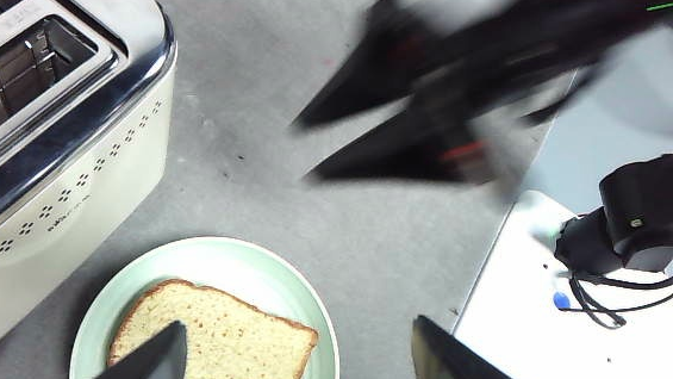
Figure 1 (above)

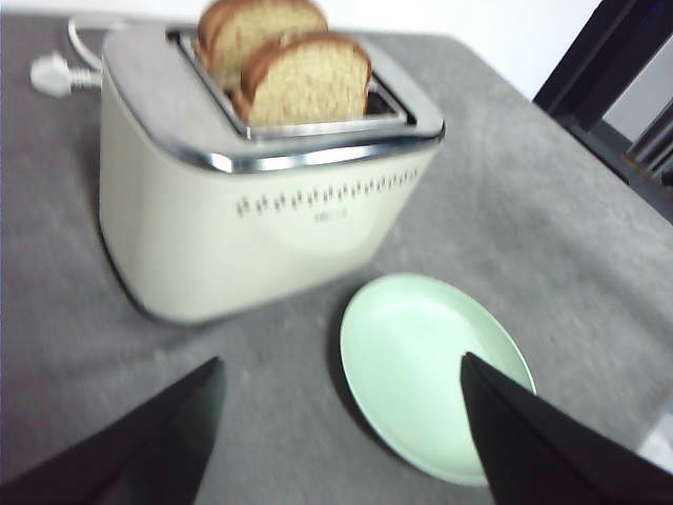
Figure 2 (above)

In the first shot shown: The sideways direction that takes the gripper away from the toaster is right.
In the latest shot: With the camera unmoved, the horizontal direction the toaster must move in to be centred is right.
